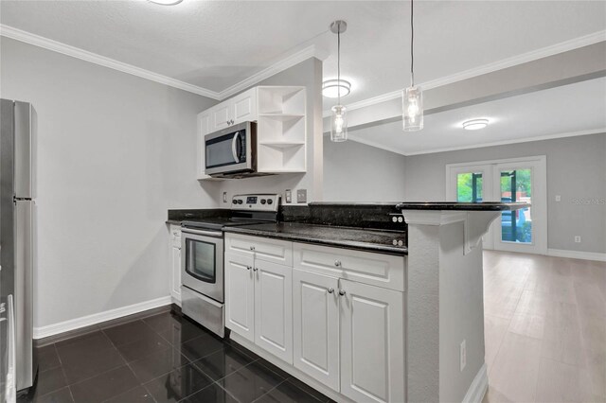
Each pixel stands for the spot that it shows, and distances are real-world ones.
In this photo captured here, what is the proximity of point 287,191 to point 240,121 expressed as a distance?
2.60 ft

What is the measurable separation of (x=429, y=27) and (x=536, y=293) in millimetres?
3298

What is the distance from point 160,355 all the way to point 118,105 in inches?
89.3

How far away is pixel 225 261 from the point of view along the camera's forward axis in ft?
7.18

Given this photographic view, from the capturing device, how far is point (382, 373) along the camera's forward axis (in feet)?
4.30

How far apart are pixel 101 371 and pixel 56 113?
6.78 feet

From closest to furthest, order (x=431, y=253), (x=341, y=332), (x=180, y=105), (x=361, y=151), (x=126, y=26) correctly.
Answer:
(x=431, y=253), (x=341, y=332), (x=126, y=26), (x=180, y=105), (x=361, y=151)

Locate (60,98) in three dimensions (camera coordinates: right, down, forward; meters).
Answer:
(-2.06, -0.87, 2.37)

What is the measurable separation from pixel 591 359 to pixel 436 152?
620 centimetres

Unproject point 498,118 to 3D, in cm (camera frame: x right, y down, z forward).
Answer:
(323, -137, 462)

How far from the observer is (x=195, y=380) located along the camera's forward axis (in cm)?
175

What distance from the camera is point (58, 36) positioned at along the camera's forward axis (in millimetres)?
2250

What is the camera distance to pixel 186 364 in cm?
192

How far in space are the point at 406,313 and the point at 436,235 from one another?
0.38m

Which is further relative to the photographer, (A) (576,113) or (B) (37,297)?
(A) (576,113)

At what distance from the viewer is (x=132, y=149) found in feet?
9.08

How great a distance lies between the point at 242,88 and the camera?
3139mm

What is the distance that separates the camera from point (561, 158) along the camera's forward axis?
565 centimetres

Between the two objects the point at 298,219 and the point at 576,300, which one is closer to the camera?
the point at 298,219

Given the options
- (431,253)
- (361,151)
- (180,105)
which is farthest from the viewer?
(361,151)

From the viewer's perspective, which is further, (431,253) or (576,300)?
(576,300)

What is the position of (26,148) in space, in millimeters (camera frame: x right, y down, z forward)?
(-1616, -308, 1640)

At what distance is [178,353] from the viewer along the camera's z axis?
6.77ft
